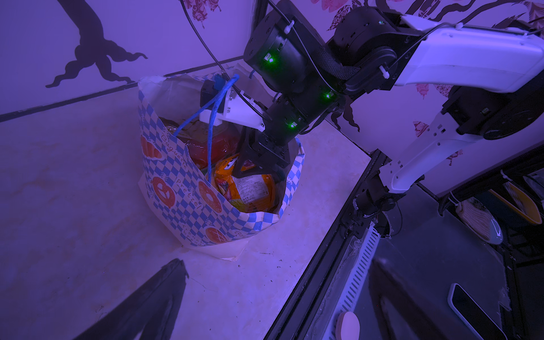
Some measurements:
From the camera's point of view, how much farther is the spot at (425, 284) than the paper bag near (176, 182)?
around 9.9 inches
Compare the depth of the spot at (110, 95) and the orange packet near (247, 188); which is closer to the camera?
the orange packet near (247, 188)
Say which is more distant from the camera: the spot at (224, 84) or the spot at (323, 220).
the spot at (323, 220)
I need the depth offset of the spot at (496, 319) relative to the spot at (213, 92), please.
around 10.4 inches
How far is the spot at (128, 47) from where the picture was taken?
around 22.3 inches
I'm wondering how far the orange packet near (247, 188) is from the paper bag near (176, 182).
around 4.2 inches
